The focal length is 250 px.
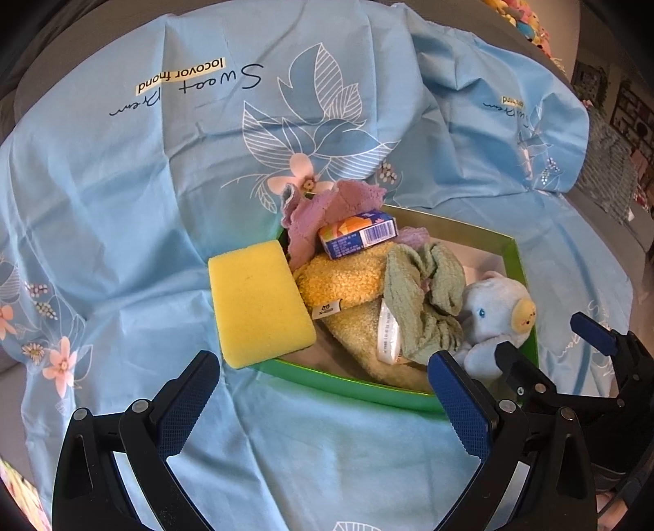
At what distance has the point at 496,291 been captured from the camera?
17.3 cm

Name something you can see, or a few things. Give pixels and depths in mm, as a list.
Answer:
- green box (368, 387): 165 mm
- pale blue plush toy (490, 310): 173 mm
- pink cloth (327, 204): 234 mm
- small blue carton (357, 235): 234 mm
- yellow towel (343, 278): 190 mm
- blue sheet (122, 204): 201 mm

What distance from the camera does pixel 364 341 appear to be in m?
0.20

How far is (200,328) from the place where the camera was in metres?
0.27

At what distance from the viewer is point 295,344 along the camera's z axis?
6.18 inches

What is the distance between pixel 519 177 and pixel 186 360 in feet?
2.29

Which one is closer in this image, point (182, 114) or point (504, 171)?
point (182, 114)

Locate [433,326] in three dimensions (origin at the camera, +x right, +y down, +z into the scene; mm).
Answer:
(76, 33, 160)

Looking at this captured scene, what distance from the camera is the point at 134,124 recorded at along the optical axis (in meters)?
0.16

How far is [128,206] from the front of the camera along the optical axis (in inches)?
8.09

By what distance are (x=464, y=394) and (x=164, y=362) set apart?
29.7 centimetres

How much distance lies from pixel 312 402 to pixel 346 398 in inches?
1.26

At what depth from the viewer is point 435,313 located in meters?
0.18

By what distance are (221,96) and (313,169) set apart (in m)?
0.14

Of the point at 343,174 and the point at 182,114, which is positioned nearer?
the point at 182,114

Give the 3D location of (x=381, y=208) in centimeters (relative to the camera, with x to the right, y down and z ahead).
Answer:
(6.5, -8.0, 27.5)

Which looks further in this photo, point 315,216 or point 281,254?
point 315,216

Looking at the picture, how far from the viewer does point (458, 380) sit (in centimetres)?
8.0
